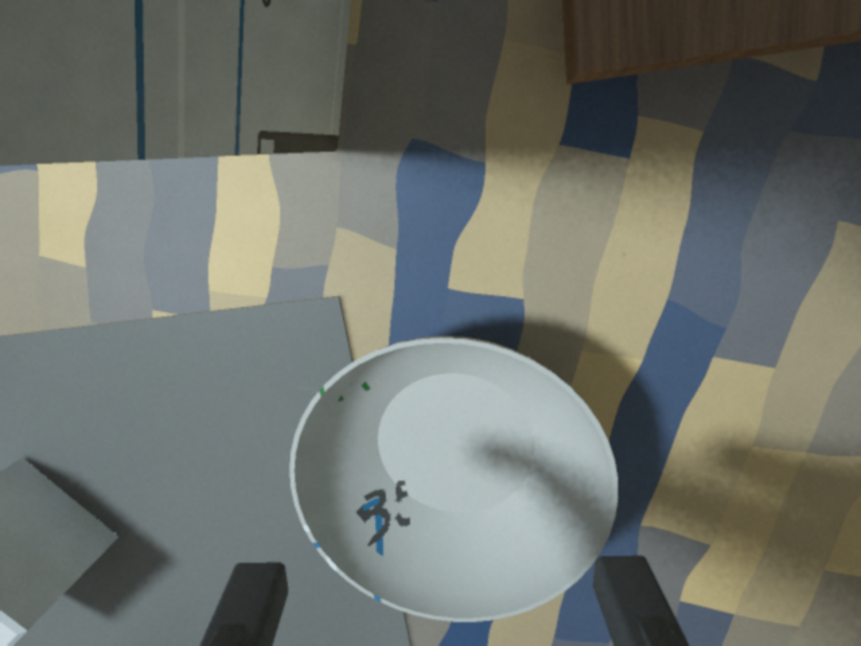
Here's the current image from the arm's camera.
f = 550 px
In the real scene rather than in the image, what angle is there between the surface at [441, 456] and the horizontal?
0°
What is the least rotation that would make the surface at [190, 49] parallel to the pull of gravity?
0°
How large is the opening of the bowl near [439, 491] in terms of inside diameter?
8 centimeters
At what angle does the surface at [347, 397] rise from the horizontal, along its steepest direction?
51°
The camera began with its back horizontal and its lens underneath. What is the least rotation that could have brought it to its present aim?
19°
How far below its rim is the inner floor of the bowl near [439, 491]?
2 centimeters
